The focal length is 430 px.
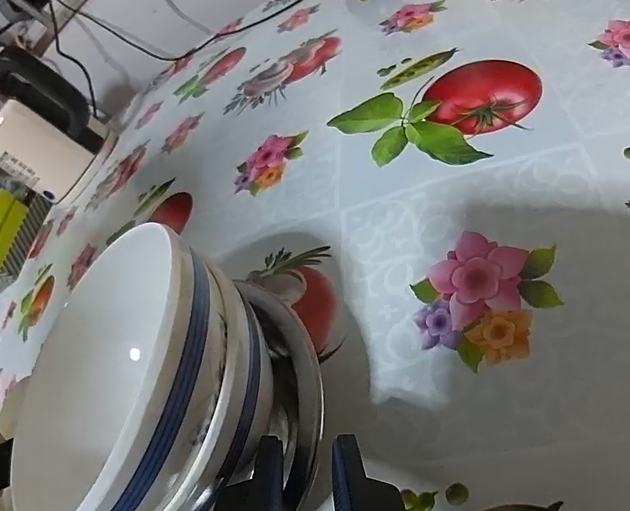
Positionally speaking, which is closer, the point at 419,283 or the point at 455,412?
the point at 455,412

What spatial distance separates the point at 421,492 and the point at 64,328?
0.155 meters

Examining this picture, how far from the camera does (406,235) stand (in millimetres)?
185

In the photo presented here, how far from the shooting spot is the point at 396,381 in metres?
0.151

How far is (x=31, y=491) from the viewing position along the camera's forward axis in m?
0.109

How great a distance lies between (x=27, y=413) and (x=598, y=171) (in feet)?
0.835

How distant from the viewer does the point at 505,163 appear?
0.575 ft

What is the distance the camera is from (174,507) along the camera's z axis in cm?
8.9

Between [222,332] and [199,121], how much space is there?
343mm

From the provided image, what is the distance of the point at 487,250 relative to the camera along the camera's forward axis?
0.159 metres

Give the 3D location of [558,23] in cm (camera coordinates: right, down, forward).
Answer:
(14.9, -15.3, 20.6)

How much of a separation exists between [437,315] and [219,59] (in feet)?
1.526

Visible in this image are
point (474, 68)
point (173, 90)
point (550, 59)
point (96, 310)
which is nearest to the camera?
point (96, 310)

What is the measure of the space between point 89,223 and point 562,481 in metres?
0.494

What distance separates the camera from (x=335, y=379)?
16.6cm

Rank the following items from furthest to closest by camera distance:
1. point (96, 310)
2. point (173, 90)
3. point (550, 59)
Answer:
1. point (173, 90)
2. point (550, 59)
3. point (96, 310)

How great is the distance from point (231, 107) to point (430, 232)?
0.261 metres

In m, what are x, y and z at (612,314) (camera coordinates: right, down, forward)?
(0.101, 0.015, 0.118)

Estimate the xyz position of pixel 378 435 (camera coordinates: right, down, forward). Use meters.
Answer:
(0.023, 0.064, 0.143)

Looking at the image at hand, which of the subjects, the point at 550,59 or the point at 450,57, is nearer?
the point at 550,59

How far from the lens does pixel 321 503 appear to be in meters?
0.139

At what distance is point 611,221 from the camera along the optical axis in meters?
0.134

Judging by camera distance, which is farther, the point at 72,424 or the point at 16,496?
the point at 72,424
